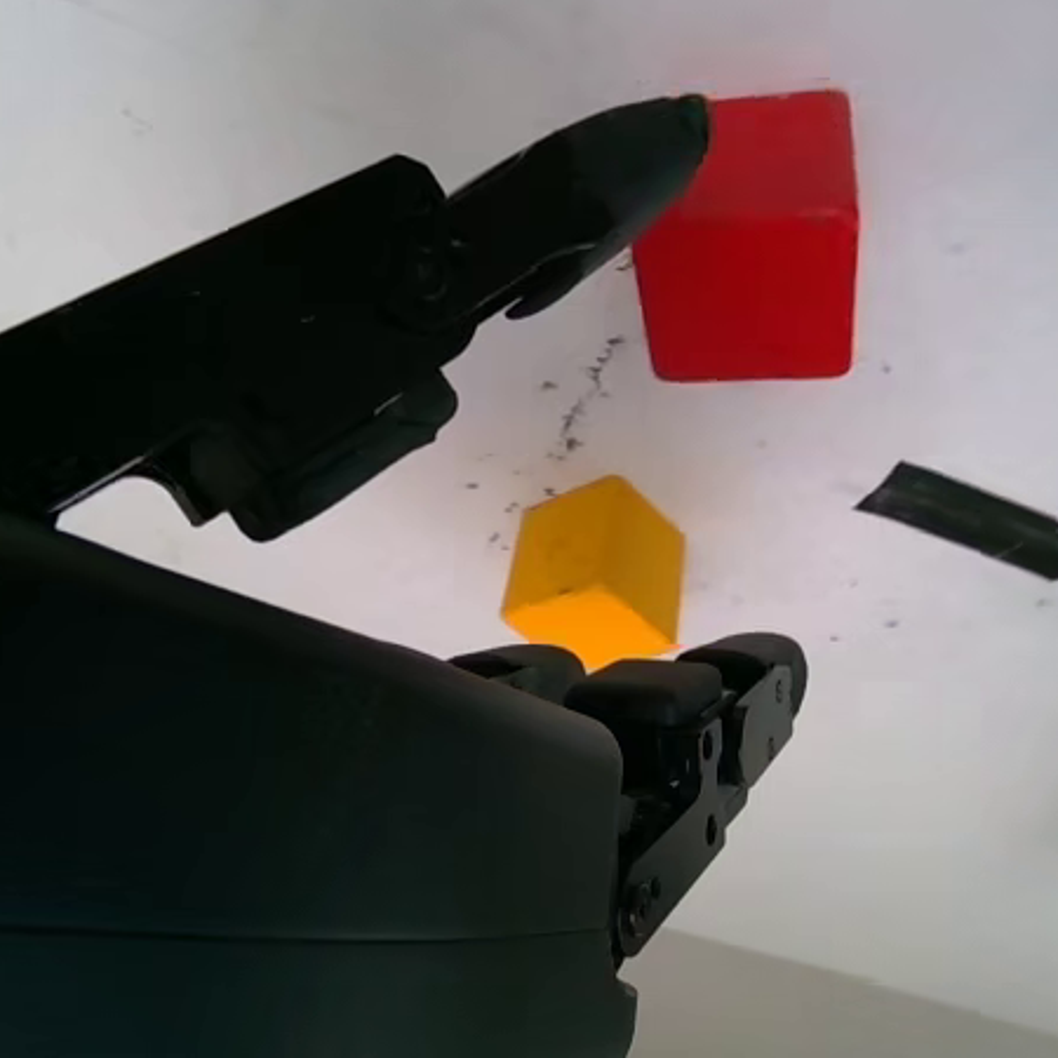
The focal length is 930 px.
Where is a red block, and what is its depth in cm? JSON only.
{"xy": [753, 236], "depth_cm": 19.6}
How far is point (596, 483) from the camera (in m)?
0.344
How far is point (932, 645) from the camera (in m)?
0.384
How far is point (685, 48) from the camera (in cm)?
21.6
